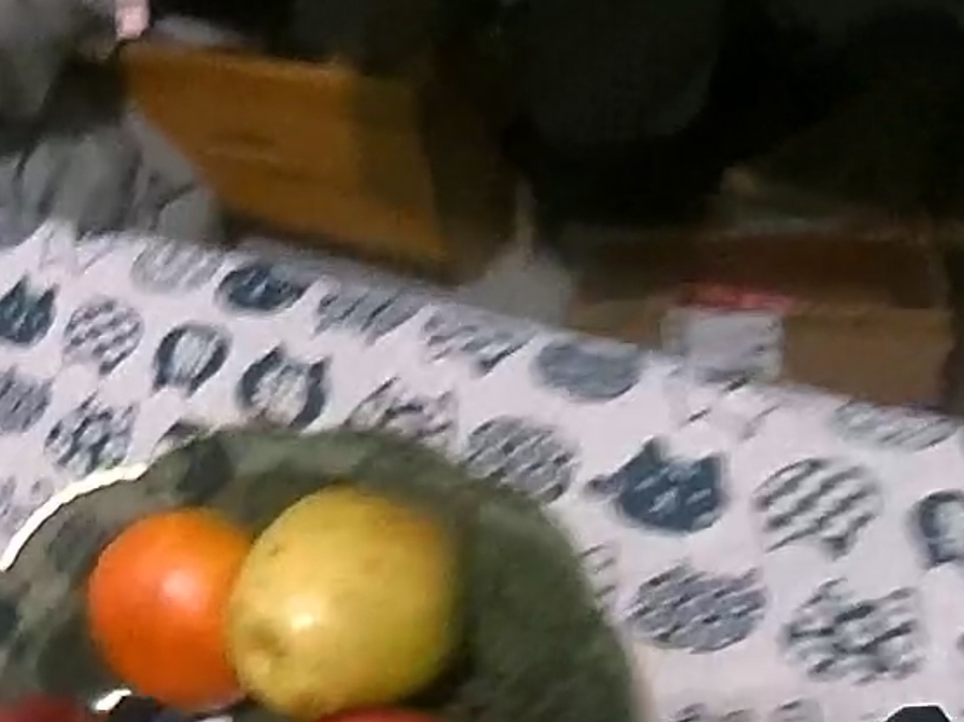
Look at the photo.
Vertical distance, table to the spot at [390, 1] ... 0.0 centimetres
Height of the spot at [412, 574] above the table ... 4.7 centimetres
